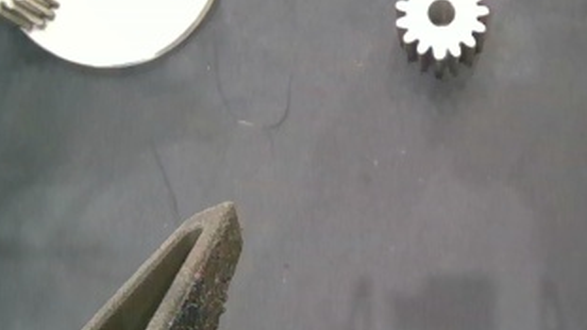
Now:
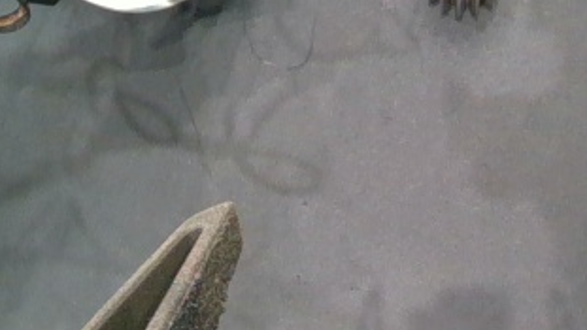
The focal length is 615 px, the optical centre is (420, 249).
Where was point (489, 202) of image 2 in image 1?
[472, 263]
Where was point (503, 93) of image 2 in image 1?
[484, 151]
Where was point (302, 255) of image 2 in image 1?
[283, 319]
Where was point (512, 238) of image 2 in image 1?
[495, 300]
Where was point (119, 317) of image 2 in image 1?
on the gripper
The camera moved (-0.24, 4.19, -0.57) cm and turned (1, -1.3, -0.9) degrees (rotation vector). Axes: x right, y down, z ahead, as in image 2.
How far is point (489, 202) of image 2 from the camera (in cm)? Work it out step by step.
Same point in image 1: (472, 263)
Lens distortion: small
With the camera's turn undone = (472, 263) rotated by (-1, 1.3, 0.9) degrees = (486, 275)
Shift in y = 275 - 202 = 73 px
Pixels from centre = 275 - 249 = 26 px
Depth = (focal length × move down - pixels from centre × move ahead) / shift = (615 × 4.19 - 26 × (-0.57)) / 73 = (2576.85 - (-14.82)) / 73 = 2591.67 / 73 = 35.5 cm
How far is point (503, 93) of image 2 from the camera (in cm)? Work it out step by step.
Same point in image 1: (484, 151)
Lens distortion: small
With the camera's turn undone = (484, 151) rotated by (-1, 1.3, 0.9) degrees = (499, 163)
Shift in y = 163 - 93 = 70 px
Pixels from centre = 163 - 249 = -86 px
Depth = (focal length × move down - pixels from centre × move ahead) / shift = (615 × 4.19 - (-86) × (-0.57)) / 70 = (2576.85 - 49.02) / 70 = 2527.83 / 70 = 36.1 cm
